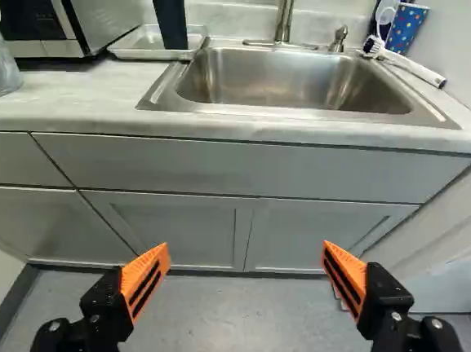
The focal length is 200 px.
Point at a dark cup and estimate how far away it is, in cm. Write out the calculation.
Pixel: (171, 23)
Opposite edges: (159, 25), (186, 23)
Apparent size = sqrt((186 - 159)^2 + (25 - 23)^2) = 27 px
Actual size: about 7.3 cm
Depth = focal length * actual size / apparent size = 200 * 7.3 / 27 = 54.1 cm
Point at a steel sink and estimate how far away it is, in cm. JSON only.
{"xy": [293, 80], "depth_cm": 69.6}
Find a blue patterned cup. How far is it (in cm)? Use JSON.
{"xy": [406, 28], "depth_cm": 55.6}
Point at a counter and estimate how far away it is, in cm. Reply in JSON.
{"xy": [244, 124], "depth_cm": 35.0}
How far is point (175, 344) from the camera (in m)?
0.822
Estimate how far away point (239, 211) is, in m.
0.562
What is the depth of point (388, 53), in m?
0.586
